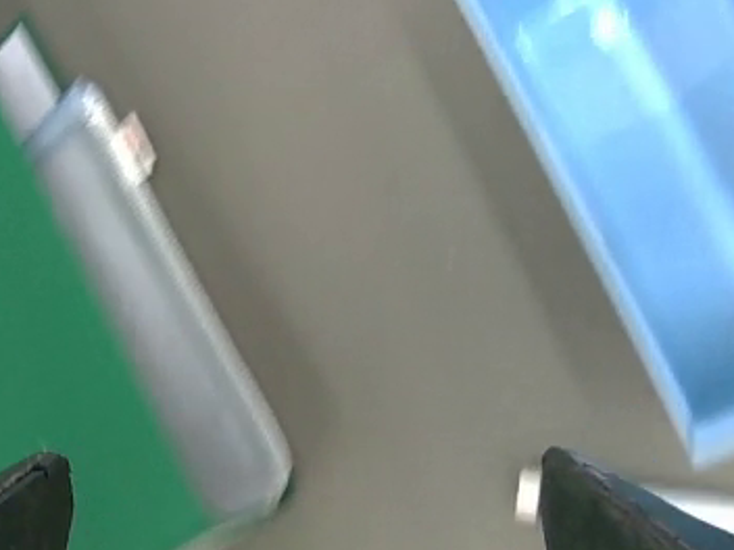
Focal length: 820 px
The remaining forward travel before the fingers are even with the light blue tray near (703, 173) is 156 mm.
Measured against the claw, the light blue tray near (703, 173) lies right.
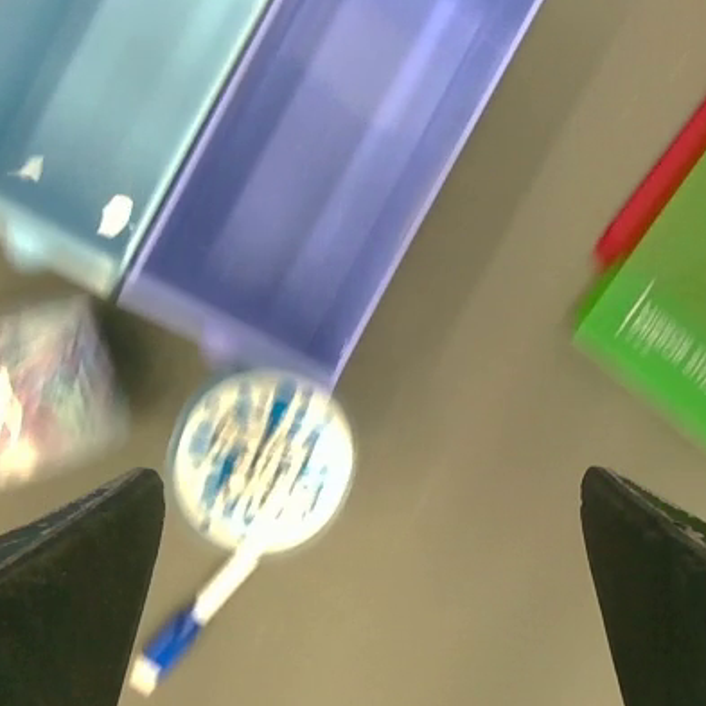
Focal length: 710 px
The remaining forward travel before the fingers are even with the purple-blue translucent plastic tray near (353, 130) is 189 mm.
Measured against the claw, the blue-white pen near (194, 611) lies left.
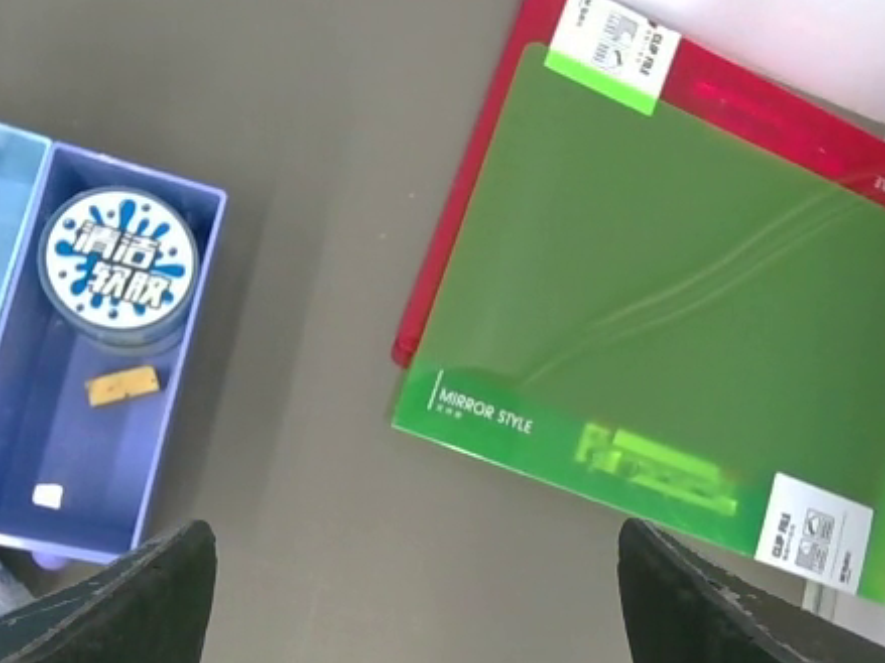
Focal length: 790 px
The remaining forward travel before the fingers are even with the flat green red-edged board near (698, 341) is 253 mm.
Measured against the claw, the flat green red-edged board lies right.
